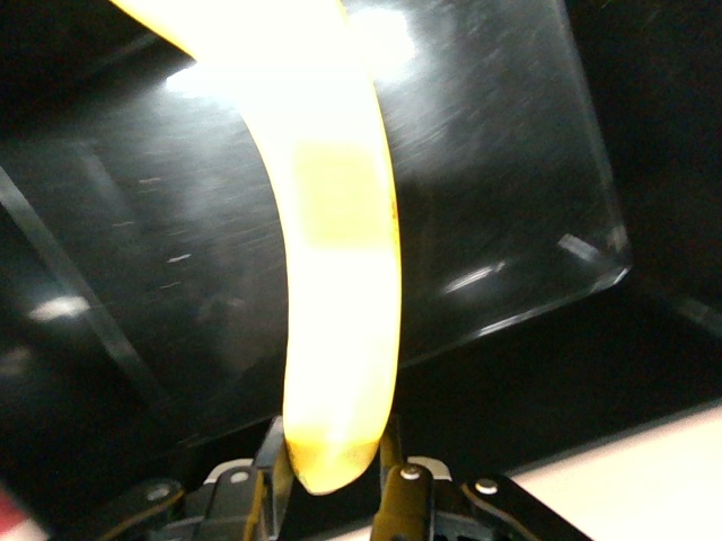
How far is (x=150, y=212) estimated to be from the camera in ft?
0.779

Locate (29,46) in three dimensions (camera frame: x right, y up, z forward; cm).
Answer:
(-15.1, 10.3, 19.6)

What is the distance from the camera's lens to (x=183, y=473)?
0.891ft

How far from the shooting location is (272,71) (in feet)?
0.355

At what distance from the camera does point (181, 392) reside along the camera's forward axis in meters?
0.278

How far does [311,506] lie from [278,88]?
173 millimetres

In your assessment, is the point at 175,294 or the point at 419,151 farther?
the point at 175,294

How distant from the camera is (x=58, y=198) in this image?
0.770ft

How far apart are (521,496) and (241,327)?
19.4 cm

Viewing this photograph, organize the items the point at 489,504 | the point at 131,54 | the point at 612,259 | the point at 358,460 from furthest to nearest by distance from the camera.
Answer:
the point at 612,259, the point at 131,54, the point at 358,460, the point at 489,504

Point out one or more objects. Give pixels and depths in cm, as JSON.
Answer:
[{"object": "banana", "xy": [339, 282], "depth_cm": 12.5}, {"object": "glossy tray floor", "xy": [508, 203], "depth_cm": 23.7}]

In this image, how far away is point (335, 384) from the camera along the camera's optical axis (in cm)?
13.3

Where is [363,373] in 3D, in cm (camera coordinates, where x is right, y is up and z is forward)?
(0.0, -3.0, 13.2)

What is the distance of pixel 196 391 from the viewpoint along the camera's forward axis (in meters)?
0.277

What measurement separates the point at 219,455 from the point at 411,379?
0.131 m

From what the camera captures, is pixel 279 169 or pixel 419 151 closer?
pixel 279 169

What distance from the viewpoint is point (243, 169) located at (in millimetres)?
229

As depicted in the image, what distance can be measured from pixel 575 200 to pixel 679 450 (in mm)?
142
